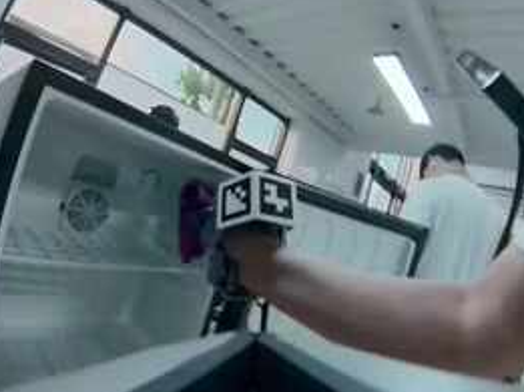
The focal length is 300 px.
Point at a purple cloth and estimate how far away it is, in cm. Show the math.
Position in the image: (197, 198)
Endpoints: (197, 179), (197, 258)
Size in pixels = 258 - 179 = 79 px
Real size ≈ 12.5 cm
Distance = focal length * real size / size in pixels = 300 * 12.5 / 79 = 47.5 cm
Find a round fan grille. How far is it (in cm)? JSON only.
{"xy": [87, 208], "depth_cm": 50.9}
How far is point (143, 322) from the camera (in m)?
0.598
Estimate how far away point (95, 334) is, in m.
0.537
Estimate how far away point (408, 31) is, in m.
2.024
